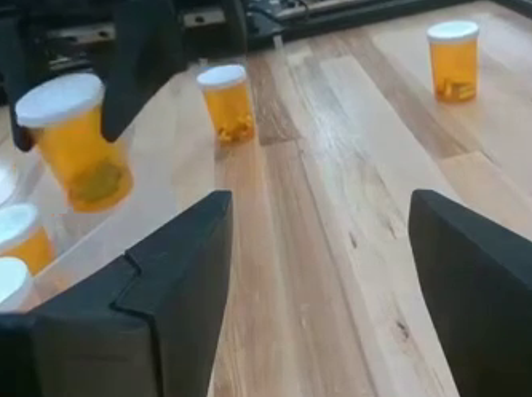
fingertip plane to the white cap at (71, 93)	16.0 cm
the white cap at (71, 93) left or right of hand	Left
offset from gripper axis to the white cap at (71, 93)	11.6 cm to the left, then 2.4 cm down
